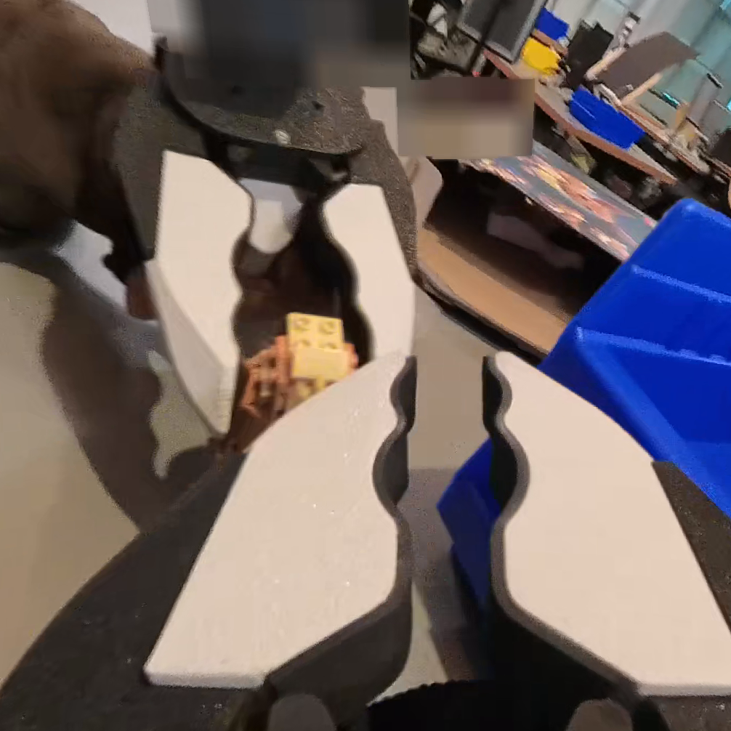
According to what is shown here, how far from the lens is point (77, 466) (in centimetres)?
23.5

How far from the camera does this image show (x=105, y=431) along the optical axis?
0.827 ft

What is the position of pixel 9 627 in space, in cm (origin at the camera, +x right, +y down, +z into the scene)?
(-10.2, 7.8, 18.6)

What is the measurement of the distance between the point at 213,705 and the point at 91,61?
281mm

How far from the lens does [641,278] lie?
0.184m

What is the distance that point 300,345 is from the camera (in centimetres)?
18.0

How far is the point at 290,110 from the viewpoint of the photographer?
22.3 cm

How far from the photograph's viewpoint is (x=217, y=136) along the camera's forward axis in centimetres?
21.4

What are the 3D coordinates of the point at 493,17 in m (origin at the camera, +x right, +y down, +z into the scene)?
(0.442, -1.149, 1.964)

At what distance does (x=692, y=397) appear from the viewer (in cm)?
24.8

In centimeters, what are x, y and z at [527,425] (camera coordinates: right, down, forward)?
(2.9, 1.1, 9.9)

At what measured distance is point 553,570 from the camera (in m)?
0.072

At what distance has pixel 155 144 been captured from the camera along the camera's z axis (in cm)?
20.2
